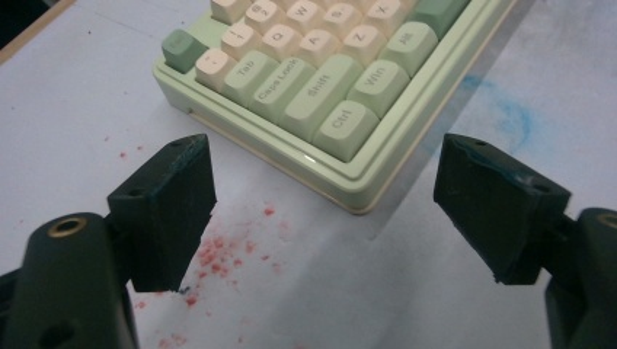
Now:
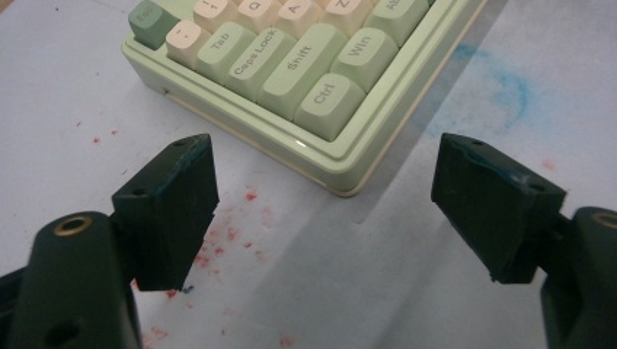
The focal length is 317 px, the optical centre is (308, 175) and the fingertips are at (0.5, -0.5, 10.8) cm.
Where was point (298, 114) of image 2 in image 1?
[317, 137]
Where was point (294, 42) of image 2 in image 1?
[314, 71]
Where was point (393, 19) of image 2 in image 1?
[405, 53]
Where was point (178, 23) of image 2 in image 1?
[207, 51]
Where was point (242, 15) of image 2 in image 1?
[266, 45]
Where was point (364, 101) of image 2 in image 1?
[378, 126]
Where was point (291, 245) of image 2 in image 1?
[307, 258]
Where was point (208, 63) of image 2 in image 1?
[234, 87]
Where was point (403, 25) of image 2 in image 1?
[415, 58]
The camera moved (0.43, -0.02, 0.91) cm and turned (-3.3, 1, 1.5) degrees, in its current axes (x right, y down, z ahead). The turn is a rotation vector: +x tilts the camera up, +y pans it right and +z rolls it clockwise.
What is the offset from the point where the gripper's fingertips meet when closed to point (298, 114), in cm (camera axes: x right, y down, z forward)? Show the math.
Match in image 1: (317, 137)
Lens distortion: small
Corrected for the turn = (317, 137) rotated by (3.3, -1, -1.5) degrees = (310, 118)
Shift in x = 310 − 298 = 12 px
Pixels from centre = 310 − 308 = 2 px
Depth = (focal length × move right − pixels from centre × move ahead) / shift = (317 × 0.43 − 2 × 0.91) / 12 = (136.31 − 1.82) / 12 = 134.49 / 12 = 11.2 cm
Right of the camera = (x − centre x) × depth / focal length = (298 − 308) × 11.2 / 317 = -0.4 cm
Down from the camera = (y − centre y) × depth / focal length = (114 − 175) × 11.2 / 317 = -2.2 cm
From the fingertips = (right, down, depth) − fingertips = (-0.4, -2.2, 11.2) − (0.5, -0.5, 10.8) = (-0.9, -1.7, 0.4) cm
Would closing now pinch that exact spot? maybe
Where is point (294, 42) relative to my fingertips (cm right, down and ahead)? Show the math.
Match in image 1: (314, 71)
Lens distortion: small, but there's too little parallax to triangulate reliably
Depth ≈ 12.9 cm
Right of the camera = (x − centre x) × depth / focal length = (294 − 308) × 12.9 / 317 = -0.6 cm
Down from the camera = (y − centre y) × depth / focal length = (42 − 175) × 12.9 / 317 = -5.4 cm
From the fingertips = (right, down, depth) − fingertips = (-0.6, -5.4, 12.9) − (0.5, -0.5, 10.8) = (-1.1, -4.9, 2.1) cm
Would closing now pinch that exact spot? no
